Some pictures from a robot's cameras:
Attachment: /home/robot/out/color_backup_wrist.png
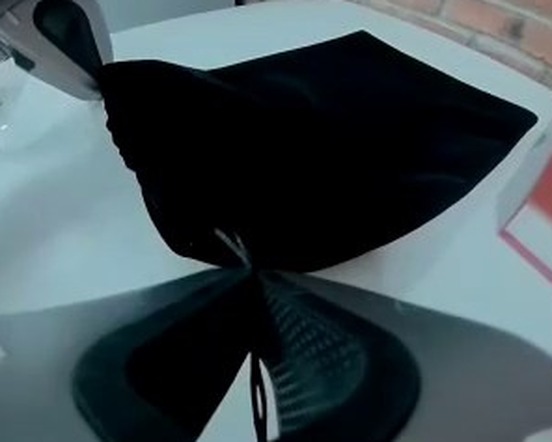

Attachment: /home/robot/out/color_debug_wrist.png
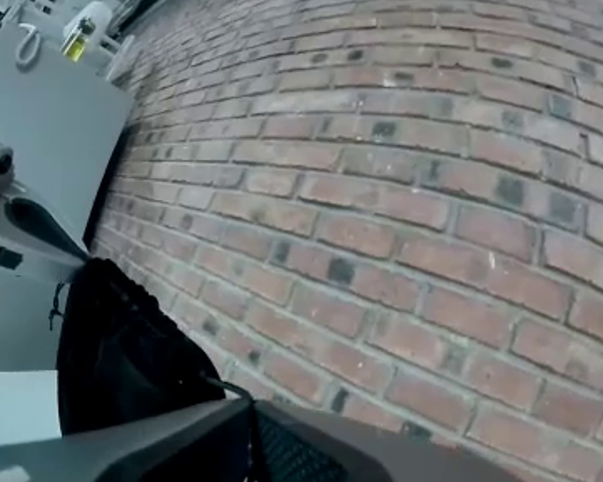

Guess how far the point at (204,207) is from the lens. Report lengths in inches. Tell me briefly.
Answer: Maybe 20.2 inches.
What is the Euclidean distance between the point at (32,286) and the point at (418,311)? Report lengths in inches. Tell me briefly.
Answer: I get 38.1 inches.
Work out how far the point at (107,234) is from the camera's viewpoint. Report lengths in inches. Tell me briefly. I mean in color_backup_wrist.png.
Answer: It's roughly 6.3 inches from the lens.
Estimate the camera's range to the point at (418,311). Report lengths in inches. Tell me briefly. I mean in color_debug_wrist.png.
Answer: The depth is 12.4 inches.
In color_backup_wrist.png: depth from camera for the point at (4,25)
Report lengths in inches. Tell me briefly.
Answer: The point at (4,25) sits about 4.4 inches away.
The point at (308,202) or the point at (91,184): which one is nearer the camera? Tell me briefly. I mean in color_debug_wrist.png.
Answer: The point at (308,202) is the nearer one.
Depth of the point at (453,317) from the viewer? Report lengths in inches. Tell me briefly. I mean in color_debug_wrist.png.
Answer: Its depth is about 11.7 inches.
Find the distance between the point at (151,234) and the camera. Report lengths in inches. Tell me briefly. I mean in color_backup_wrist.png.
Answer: Somewhere near 6.3 inches.
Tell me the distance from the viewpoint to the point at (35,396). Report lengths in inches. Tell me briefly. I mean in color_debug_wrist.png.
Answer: Estimated at 9.6 inches.
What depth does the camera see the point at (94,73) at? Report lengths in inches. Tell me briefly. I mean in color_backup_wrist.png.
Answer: Looks like 7.0 inches.
